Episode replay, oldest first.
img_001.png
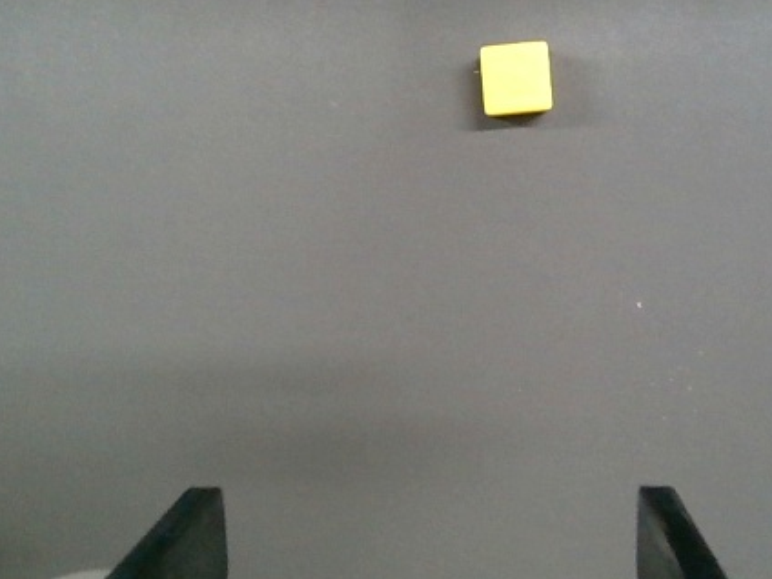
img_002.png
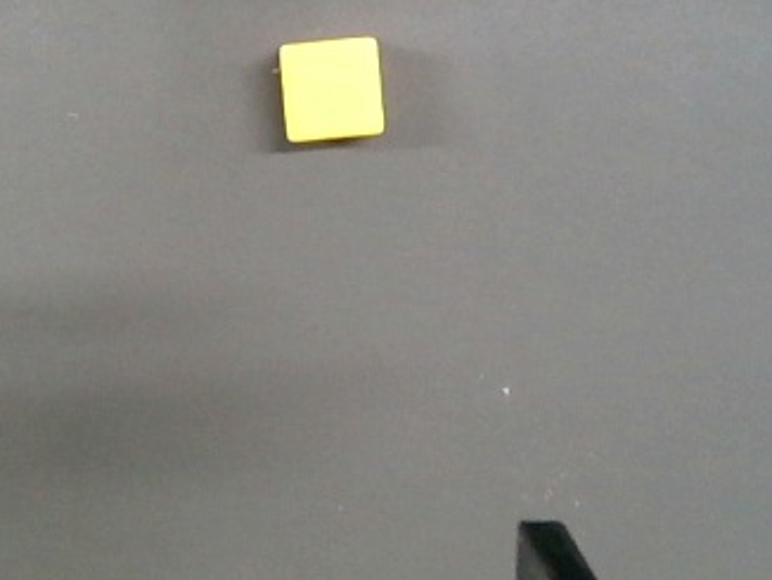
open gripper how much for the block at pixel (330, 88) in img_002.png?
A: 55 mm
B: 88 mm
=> A: 55 mm
